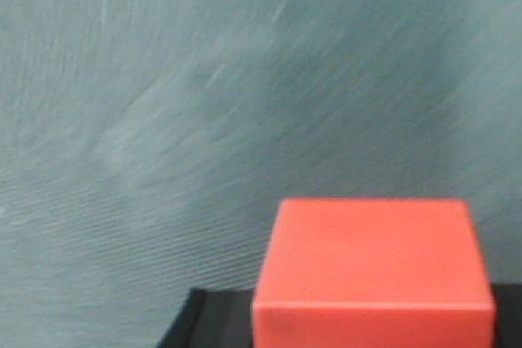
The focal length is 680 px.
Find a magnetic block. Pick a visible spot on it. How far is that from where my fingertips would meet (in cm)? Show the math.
Where the fingertips would meet: pixel (364, 319), depth ≈ 12.0 cm
Magnetic block: pixel (375, 307), depth ≈ 9.5 cm
Ahead = object depth - fingertip depth = 9.5 - 12.0 = -2.5 cm
Right of the fingertips ≈ 0.1 cm
Down from the fingertips ≈ -0.8 cm
Distance = √(ahead² + right² + down²) = √((-2.5)² + 0.1² + (-0.8)²) = 2.6 cm
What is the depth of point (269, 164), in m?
0.186
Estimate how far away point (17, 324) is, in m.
0.184
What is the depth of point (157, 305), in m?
0.184
